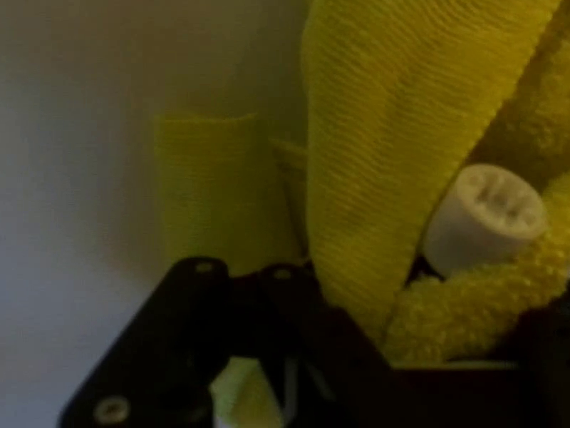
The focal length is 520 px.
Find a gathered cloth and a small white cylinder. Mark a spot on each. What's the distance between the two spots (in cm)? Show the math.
Gathered cloth: at (393, 128), depth ≈ 12.7 cm
Small white cylinder: at (486, 218), depth ≈ 11.7 cm
Gap in the image plane ≈ 2.8 cm
Depth gap = 12.7 − 11.7 = 1.0 cm
Straight-line distance = √(gap in the image plane² + depth gap²) = √(2.8² + 1.0²) = 3.0 cm
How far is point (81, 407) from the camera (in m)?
0.084
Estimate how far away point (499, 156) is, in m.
0.141
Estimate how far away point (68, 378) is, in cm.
23.5
